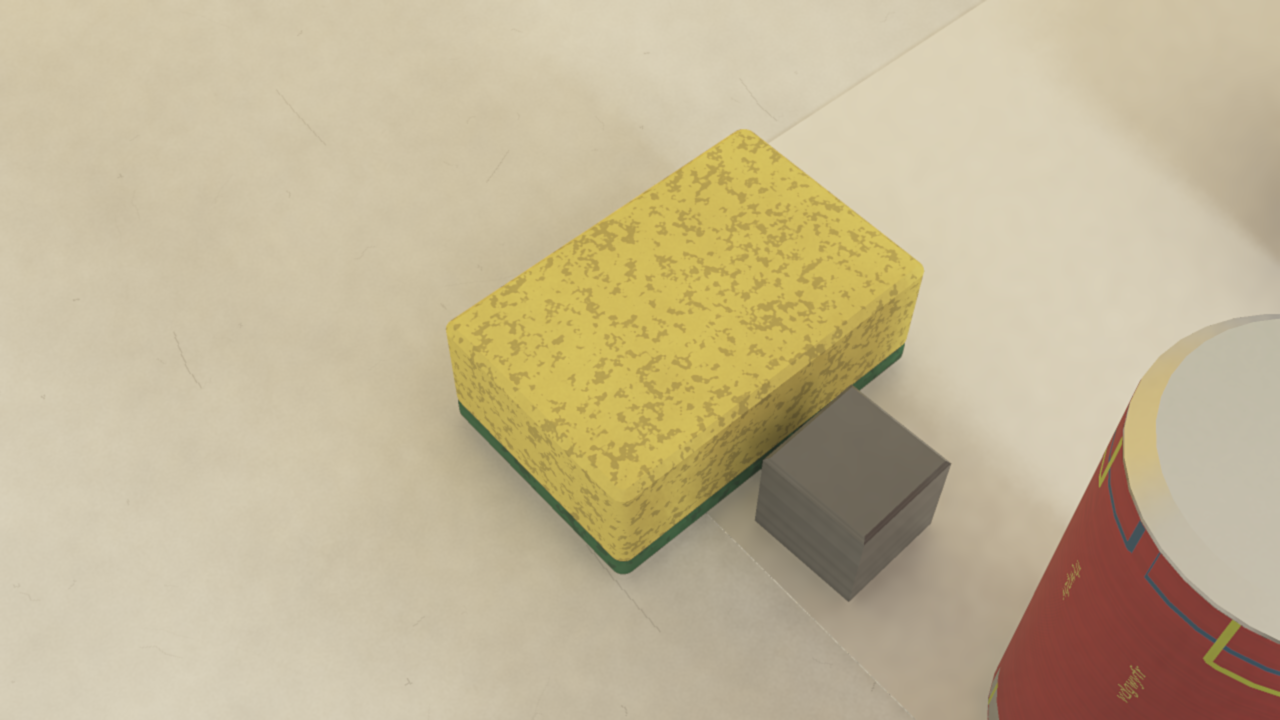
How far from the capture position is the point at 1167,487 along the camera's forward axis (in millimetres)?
234

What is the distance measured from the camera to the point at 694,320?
0.357 meters

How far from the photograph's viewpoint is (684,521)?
363mm

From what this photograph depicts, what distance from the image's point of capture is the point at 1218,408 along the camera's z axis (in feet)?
0.797

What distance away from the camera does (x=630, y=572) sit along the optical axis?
0.360 m

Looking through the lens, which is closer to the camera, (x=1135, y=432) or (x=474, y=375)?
(x=1135, y=432)

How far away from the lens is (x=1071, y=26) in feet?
1.557

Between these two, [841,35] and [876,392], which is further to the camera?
[841,35]

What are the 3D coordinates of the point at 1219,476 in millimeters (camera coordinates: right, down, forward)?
(92, 19, 236)

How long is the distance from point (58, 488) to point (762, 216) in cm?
19.1

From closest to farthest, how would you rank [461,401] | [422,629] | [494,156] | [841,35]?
1. [422,629]
2. [461,401]
3. [494,156]
4. [841,35]

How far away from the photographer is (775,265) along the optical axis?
1.206ft

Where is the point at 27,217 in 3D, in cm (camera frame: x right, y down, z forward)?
(-17.7, -4.1, 42.6)

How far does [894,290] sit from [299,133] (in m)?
0.191

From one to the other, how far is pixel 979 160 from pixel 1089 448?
0.335ft

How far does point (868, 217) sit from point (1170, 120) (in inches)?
4.07

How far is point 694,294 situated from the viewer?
1.188ft
